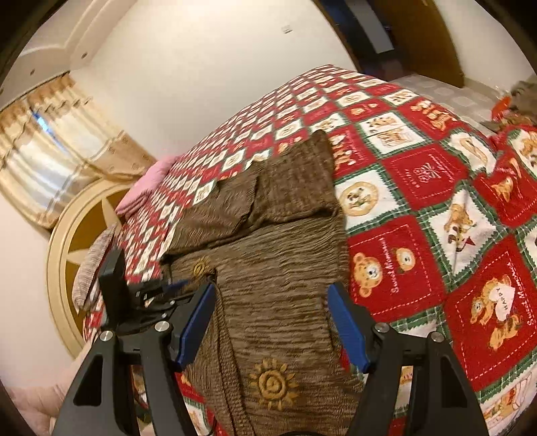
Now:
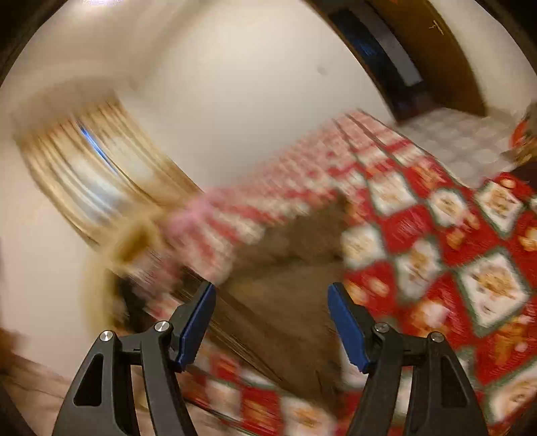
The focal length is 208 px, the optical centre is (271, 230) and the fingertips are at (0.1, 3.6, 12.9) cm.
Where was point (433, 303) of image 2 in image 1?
[491, 280]
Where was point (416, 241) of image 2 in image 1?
[446, 190]
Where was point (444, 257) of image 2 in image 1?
[492, 212]
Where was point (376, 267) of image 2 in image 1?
[393, 227]
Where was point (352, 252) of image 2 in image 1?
[354, 207]
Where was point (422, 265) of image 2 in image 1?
[464, 224]
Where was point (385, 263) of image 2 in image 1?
[407, 221]
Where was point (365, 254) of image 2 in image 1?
[373, 210]
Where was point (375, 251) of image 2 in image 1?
[388, 205]
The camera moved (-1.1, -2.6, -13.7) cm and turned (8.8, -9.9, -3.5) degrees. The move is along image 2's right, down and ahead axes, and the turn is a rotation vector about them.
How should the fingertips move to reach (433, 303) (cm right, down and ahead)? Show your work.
Same point in image 1: (491, 280)
Lens distortion: too large to triangulate
Estimated depth ≈ 18.2 cm
Right of the camera ≈ 19.6 cm
Down from the camera ≈ 8.8 cm
Offset = (right, down, depth) - fingertips = (19.6, 8.8, 18.2) - (0.1, 3.6, 12.9) = (19.5, 5.2, 5.3) cm
If I closed now, would that point be between the fingertips? no
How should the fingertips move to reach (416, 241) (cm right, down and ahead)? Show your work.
Same point in image 1: (446, 190)
Lens distortion: too large to triangulate
Estimated depth ≈ 26.6 cm
Right of the camera ≈ 22.6 cm
Down from the camera ≈ 1.6 cm
Offset = (right, down, depth) - fingertips = (22.6, 1.6, 26.6) - (0.1, 3.6, 12.9) = (22.5, -2.0, 13.7) cm
If I closed now, would that point be between the fingertips? no
